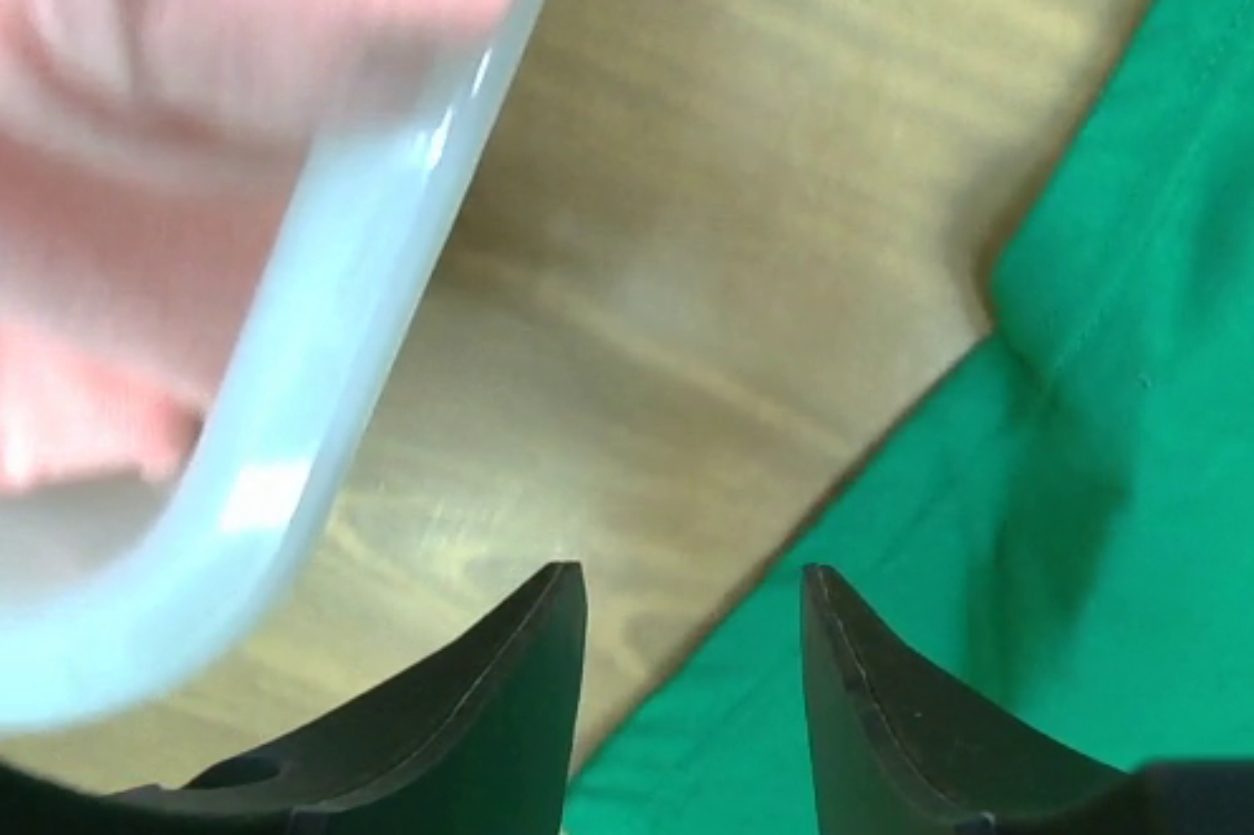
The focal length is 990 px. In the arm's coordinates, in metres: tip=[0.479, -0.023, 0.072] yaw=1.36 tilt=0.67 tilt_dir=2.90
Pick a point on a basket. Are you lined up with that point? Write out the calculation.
Basket: pixel (399, 225)
Going straight down, the gripper lands at: (692, 502)
Error right in the picture ≈ -0.024 m
Error up in the picture ≈ 0.052 m
Picture right, in the arm's axes = (cos(yaw), sin(yaw)) = (cos(1.36), sin(1.36)) = (0.209, 0.978)
Picture up, in the arm's axes = (-sin(yaw), cos(yaw)) = (-0.978, 0.209)
Move = error right * picture right + error up * picture up = -0.024 * (0.209, 0.978) + 0.052 * (-0.978, 0.209) = (-0.056, -0.013) m
Goal = tip + move = (0.479, -0.023) + (-0.056, -0.013) = (0.423, -0.036) m
Distance to move = sqrt((-0.056)^2 + (-0.013)^2) = 0.057 m
Lined up (within 0.02 m)? 0.057 >= 0.02, so no
